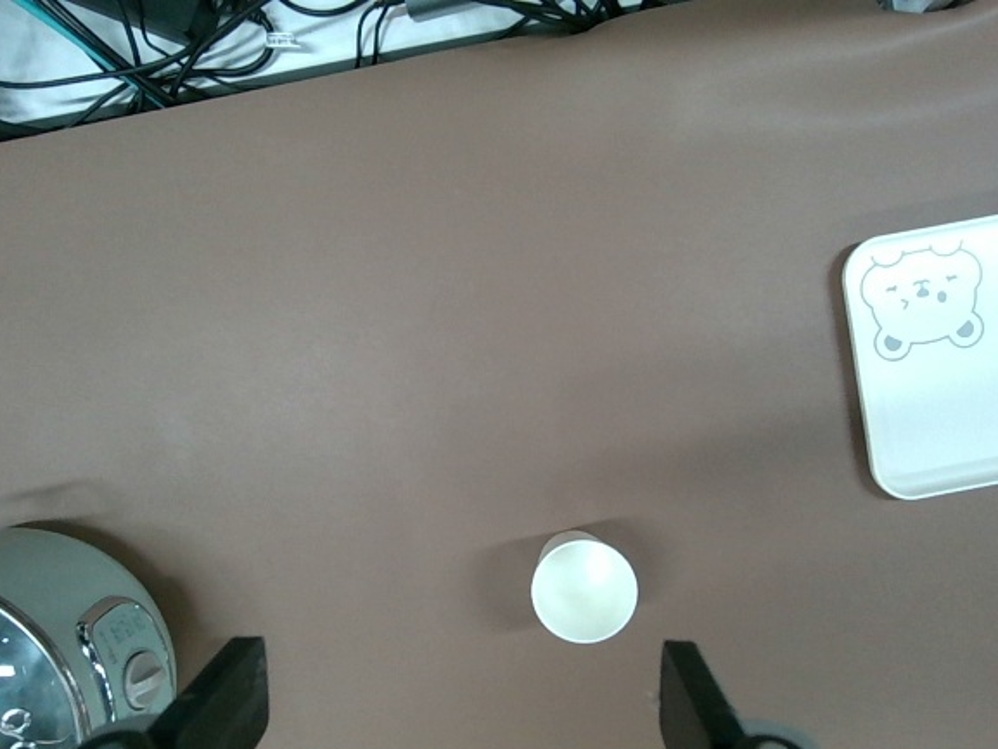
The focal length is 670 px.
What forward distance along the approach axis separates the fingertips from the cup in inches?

12.6

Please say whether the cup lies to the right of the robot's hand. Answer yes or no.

Yes

